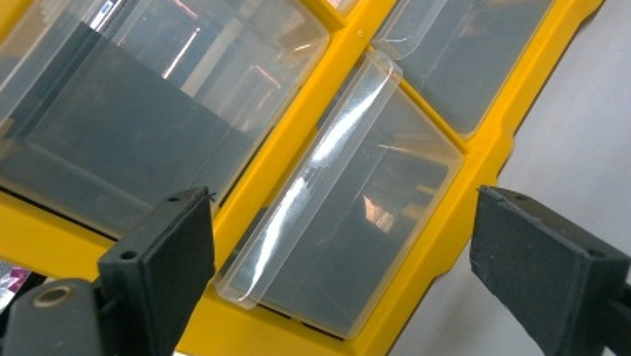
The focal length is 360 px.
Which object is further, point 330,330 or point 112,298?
point 330,330

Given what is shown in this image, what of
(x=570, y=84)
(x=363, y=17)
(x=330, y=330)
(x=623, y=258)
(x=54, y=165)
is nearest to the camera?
(x=623, y=258)

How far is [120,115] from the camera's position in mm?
125

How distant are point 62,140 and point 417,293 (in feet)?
0.542

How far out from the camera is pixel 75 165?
12.0 centimetres

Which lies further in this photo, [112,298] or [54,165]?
[54,165]

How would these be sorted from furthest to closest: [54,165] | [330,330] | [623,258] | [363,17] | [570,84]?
[570,84]
[330,330]
[363,17]
[54,165]
[623,258]

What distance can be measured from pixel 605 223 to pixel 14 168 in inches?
8.56

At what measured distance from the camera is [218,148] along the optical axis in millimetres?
142

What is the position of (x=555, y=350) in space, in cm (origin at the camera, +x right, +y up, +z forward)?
(4.7, -3.4, 6.9)

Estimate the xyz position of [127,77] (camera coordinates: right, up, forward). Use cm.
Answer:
(-6.5, 3.5, 12.4)

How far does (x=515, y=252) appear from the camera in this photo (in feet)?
0.270

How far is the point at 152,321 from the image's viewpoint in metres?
0.067

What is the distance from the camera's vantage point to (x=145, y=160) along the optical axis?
0.131m

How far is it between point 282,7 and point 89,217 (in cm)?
10.5

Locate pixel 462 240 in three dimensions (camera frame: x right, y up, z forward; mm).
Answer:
(76, -33, 188)

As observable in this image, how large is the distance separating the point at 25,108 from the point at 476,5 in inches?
7.64

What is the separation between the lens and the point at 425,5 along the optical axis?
154 mm

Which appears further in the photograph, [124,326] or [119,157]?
[119,157]

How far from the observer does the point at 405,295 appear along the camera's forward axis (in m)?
0.180

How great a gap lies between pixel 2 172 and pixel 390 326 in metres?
0.170

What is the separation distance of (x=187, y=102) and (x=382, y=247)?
0.369 ft

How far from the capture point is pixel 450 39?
0.177 metres
